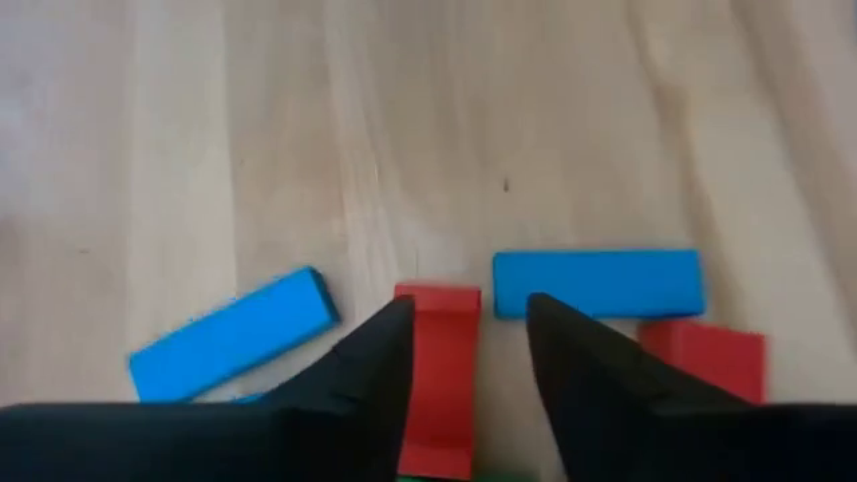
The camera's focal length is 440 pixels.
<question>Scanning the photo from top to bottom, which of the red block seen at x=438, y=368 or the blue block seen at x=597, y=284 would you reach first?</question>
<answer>The blue block.</answer>
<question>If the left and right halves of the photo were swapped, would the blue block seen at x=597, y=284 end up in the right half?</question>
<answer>No.</answer>
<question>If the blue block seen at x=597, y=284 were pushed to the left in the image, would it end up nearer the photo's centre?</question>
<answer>Yes.</answer>
